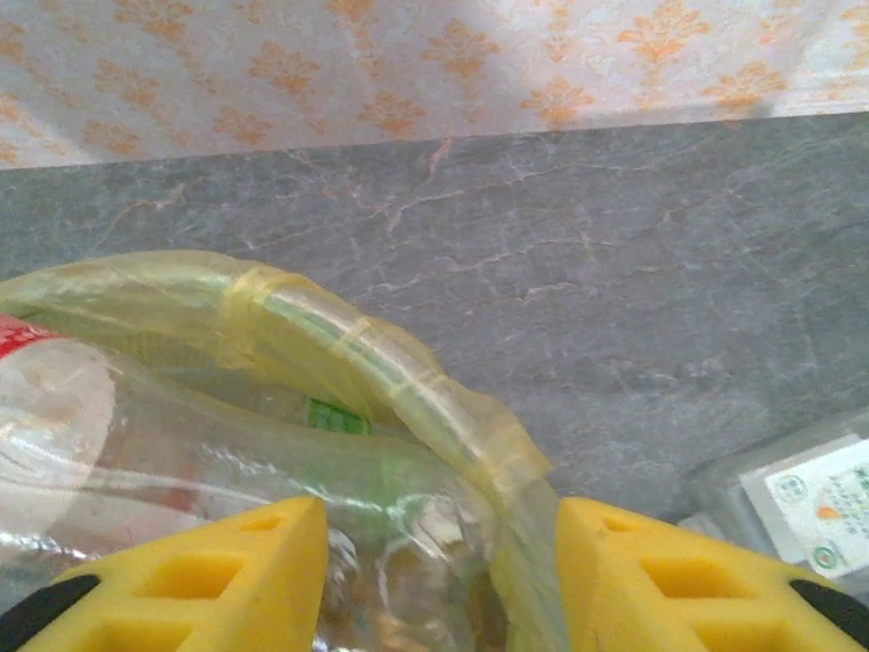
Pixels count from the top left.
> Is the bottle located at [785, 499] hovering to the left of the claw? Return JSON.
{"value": false}
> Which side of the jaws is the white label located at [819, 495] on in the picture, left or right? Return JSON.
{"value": "right"}
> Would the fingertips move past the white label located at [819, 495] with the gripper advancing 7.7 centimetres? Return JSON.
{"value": false}
